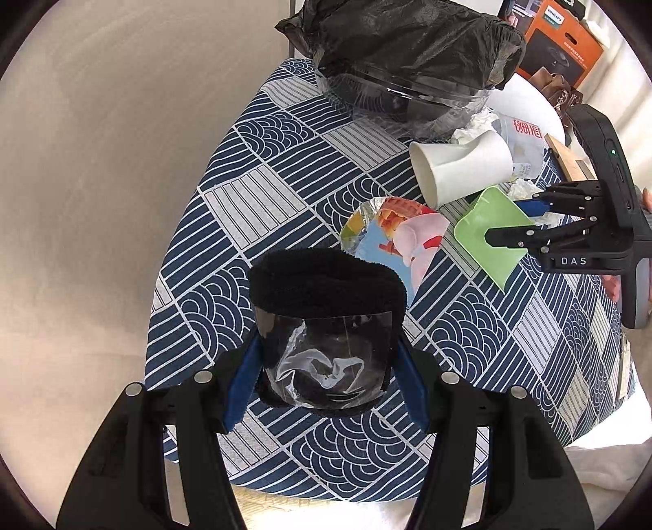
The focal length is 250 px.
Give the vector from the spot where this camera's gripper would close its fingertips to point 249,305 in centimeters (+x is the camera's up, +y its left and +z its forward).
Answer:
(0.3, 6.0, 6.1)

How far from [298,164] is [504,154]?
20.2 cm

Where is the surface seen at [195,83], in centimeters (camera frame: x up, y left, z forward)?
(39.3, 28.1, 38.3)

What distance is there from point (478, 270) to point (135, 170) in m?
0.50

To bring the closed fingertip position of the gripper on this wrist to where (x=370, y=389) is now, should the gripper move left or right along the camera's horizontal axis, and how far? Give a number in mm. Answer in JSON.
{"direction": "right", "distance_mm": 20}

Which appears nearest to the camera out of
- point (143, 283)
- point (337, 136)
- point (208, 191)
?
point (208, 191)

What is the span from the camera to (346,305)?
9.0cm

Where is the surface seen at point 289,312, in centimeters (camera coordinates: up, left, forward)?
(-1.7, 1.3, 8.9)

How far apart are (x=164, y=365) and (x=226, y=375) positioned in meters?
0.14

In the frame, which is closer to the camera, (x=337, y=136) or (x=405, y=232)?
(x=405, y=232)

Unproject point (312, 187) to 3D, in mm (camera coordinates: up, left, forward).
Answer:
(75, 13, 234)

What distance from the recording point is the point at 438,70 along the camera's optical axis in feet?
0.47

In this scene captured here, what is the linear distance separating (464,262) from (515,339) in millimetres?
100

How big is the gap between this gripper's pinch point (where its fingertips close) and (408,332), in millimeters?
93

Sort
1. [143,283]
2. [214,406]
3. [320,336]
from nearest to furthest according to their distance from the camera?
[214,406], [320,336], [143,283]

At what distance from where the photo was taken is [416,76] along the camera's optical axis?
0.15 m

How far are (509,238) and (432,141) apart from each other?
169mm

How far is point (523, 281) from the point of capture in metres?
0.22

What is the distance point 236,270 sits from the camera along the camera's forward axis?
20.0 centimetres

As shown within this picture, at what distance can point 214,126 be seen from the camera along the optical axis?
0.52 meters

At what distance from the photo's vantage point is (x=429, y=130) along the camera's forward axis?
0.25m

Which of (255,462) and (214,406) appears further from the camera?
(255,462)

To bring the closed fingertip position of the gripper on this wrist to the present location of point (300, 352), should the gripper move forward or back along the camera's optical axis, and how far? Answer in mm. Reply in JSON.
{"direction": "back", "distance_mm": 39}

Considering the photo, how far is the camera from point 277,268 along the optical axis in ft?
0.32

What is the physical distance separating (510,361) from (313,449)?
7.90 inches

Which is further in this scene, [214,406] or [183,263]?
[183,263]

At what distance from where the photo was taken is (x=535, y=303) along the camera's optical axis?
209 millimetres
